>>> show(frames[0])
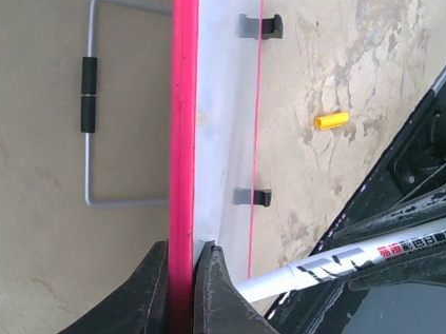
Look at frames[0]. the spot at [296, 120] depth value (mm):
457
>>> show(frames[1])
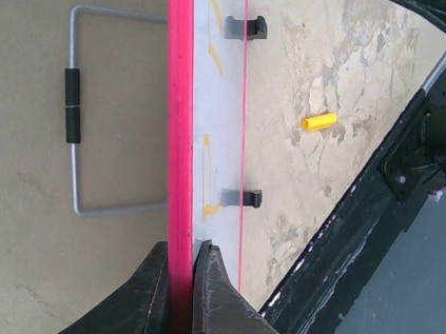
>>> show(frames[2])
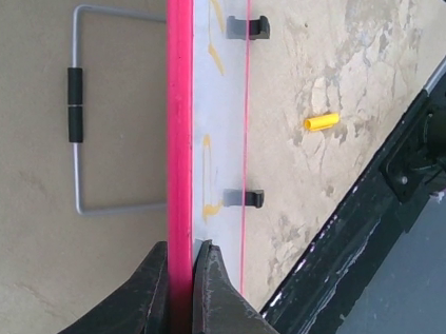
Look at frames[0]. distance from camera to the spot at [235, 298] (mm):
95
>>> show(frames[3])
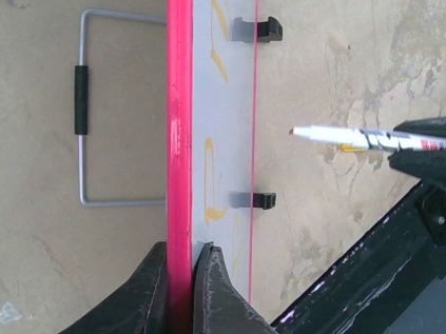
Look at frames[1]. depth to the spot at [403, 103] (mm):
572
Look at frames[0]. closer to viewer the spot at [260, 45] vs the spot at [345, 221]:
spot at [260, 45]
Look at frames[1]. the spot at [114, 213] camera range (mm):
355
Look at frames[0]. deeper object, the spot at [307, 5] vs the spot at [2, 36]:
spot at [307, 5]
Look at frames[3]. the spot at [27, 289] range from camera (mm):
340
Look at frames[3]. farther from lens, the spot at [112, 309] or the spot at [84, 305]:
spot at [84, 305]
